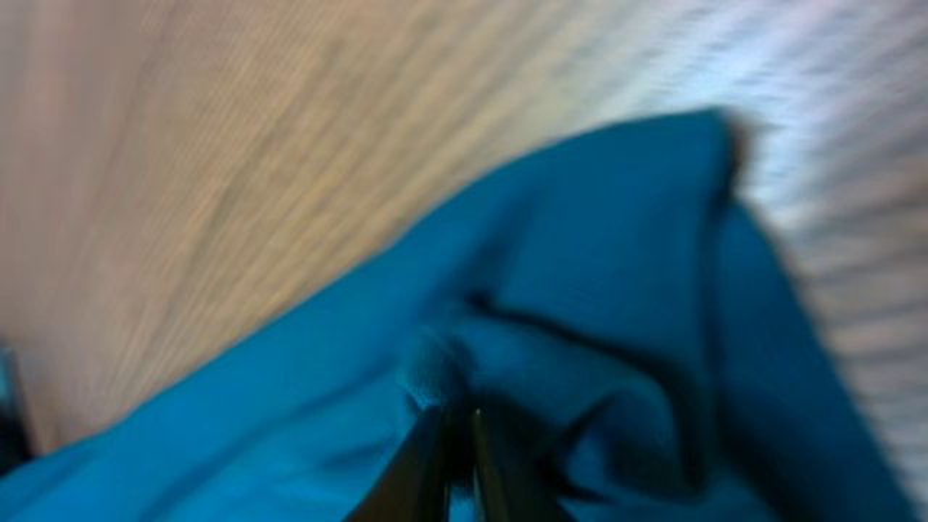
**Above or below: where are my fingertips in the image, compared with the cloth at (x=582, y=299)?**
In the image, the fingertips are below the cloth at (x=582, y=299).

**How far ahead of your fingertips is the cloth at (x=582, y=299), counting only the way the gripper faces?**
0.033 meters along the approach axis.

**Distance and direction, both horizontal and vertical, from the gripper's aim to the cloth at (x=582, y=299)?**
Slide 0.031 meters right and 0.012 meters up.

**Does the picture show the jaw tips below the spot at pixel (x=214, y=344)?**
Yes.

